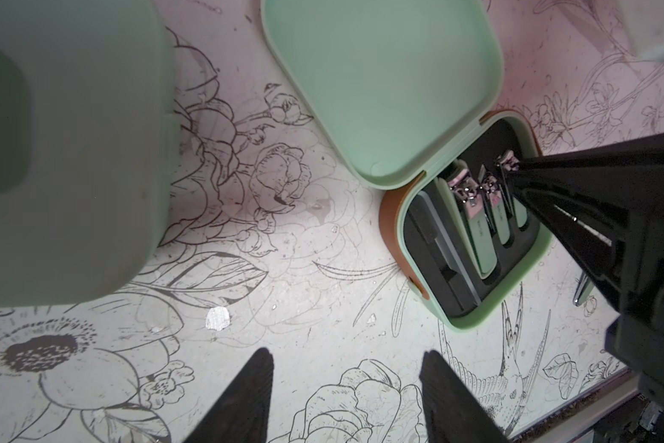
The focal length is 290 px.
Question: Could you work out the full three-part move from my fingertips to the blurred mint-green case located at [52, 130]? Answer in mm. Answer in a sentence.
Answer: The move is 89 mm left, 68 mm up and 23 mm forward.

